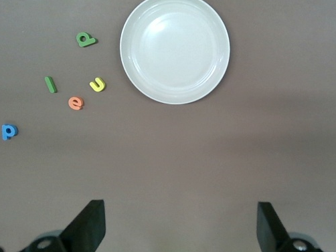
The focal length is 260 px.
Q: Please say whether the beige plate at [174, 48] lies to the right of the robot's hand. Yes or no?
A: No.
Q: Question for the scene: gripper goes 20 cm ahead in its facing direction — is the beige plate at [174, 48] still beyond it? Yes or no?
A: Yes.
